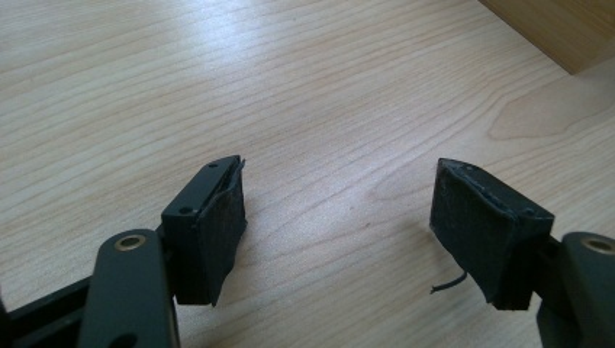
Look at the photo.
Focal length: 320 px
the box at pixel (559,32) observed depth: 146 millimetres.
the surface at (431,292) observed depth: 98 millimetres.
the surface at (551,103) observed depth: 139 millimetres.
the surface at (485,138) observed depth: 128 millimetres.
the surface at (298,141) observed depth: 123 millimetres.
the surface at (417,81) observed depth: 142 millimetres.
